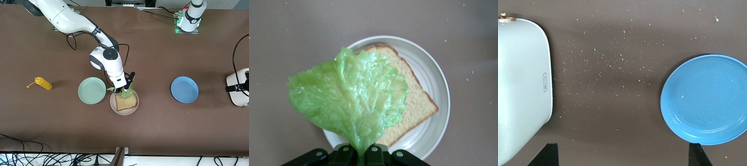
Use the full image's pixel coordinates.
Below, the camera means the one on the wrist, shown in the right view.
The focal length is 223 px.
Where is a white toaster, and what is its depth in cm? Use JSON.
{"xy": [507, 90], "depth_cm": 31.7}
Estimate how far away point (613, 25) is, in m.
0.432
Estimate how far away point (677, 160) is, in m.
0.510
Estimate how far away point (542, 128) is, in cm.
50.7
